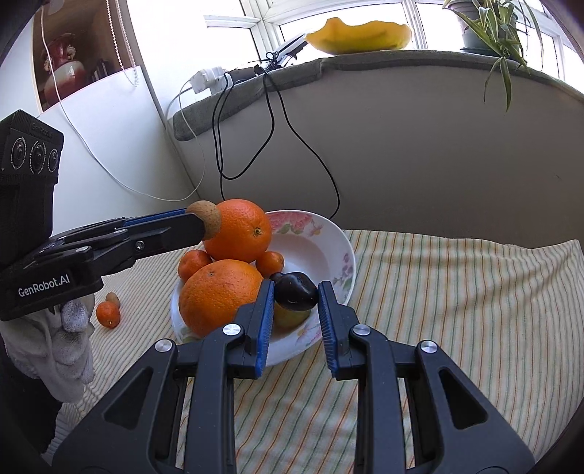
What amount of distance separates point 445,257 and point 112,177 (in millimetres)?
634

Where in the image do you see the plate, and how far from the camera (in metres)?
[343, 255], 0.183 metres

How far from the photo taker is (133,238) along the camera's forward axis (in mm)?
80

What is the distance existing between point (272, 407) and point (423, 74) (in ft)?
1.39

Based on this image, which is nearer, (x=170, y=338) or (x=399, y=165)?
(x=170, y=338)

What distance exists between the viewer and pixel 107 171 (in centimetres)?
38.1

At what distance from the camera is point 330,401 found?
0.392ft

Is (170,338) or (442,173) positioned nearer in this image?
(170,338)

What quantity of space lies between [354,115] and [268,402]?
38.5 cm

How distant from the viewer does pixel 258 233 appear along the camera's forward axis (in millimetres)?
191

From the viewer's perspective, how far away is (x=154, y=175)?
1.655ft

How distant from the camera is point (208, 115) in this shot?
16.58 inches

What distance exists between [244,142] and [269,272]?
32.7 cm

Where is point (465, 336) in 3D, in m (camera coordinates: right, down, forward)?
(0.129, 0.079, 0.117)

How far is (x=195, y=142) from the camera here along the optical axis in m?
0.49

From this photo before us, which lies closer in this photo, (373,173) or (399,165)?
(399,165)

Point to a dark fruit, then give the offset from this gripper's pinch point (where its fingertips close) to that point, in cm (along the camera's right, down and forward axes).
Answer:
(295, 292), offset (0.0, -0.5, -1.6)

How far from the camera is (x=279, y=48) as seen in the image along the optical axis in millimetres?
681

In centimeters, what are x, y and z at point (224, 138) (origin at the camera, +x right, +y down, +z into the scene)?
(-15.0, -20.2, 44.6)
